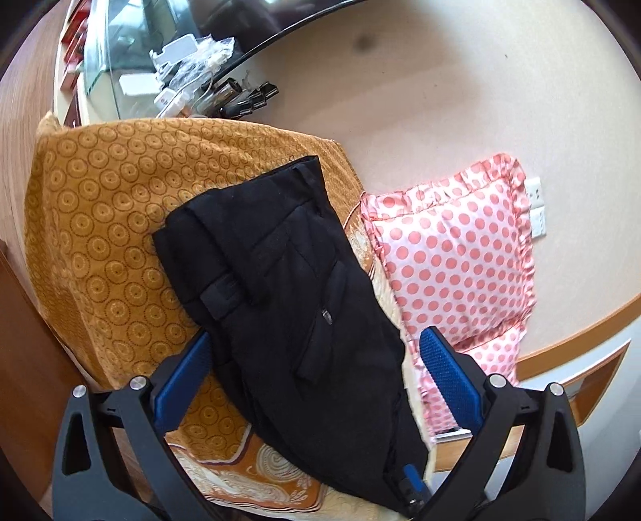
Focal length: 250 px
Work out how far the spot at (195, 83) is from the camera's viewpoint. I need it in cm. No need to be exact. Approx. 37 centimeters.
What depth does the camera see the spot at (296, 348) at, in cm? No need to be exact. Approx. 12 centimeters.
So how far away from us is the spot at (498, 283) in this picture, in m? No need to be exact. Approx. 0.51 meters.
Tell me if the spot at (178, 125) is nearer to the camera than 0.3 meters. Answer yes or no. Yes.
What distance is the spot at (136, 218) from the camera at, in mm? Approx. 89 millimeters.
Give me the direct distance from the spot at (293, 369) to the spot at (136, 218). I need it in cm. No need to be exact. Approx. 11 centimeters.
